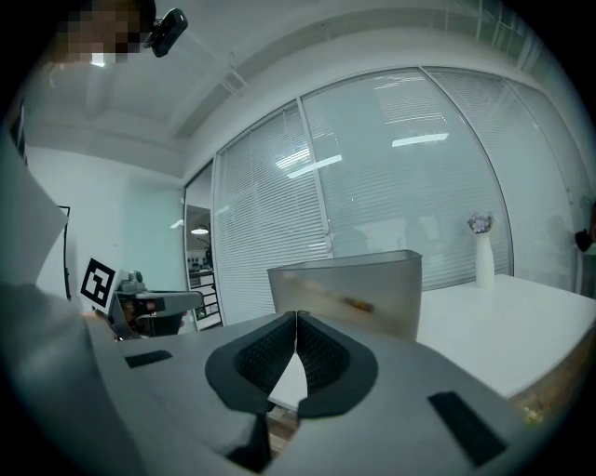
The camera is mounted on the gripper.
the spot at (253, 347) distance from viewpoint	6.5 centimetres.
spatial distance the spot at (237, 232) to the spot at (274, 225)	37.3 centimetres.
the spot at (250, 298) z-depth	101.3 centimetres.
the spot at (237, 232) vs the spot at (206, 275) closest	The spot at (237, 232).
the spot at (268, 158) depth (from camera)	100.7 centimetres.
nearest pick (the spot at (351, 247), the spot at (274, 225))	The spot at (351, 247).
